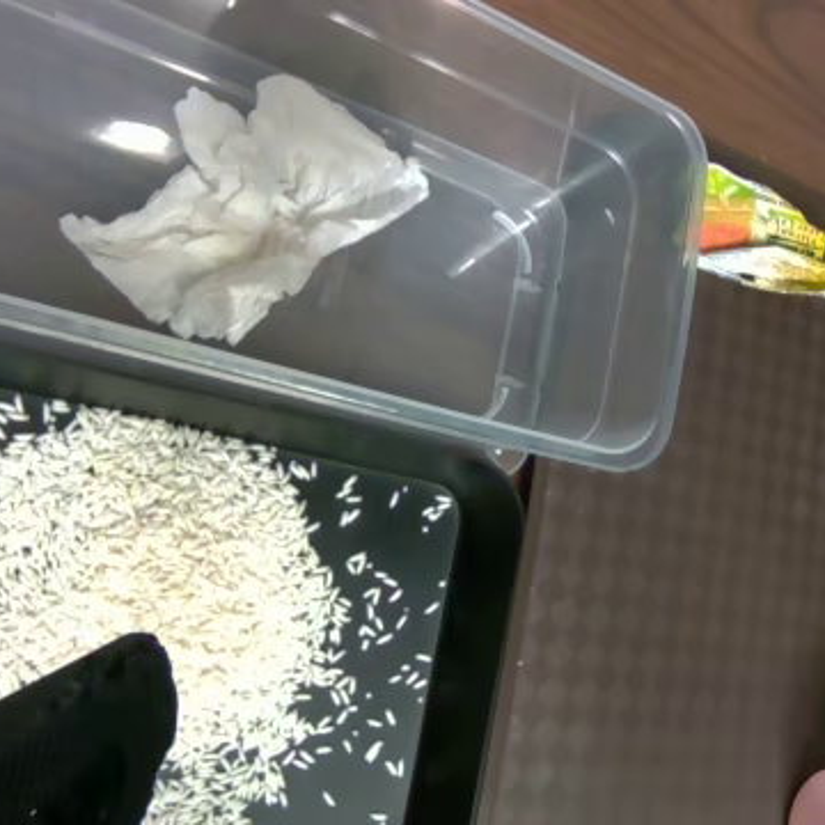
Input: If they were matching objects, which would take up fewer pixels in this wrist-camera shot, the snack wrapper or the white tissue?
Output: the snack wrapper
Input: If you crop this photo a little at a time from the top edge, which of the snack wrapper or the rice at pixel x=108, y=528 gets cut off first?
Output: the snack wrapper
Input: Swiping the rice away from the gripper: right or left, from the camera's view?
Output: left
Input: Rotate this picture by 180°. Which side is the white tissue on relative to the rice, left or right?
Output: left
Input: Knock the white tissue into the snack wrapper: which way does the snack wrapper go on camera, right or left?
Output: right
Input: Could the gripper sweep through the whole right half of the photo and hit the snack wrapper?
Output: yes
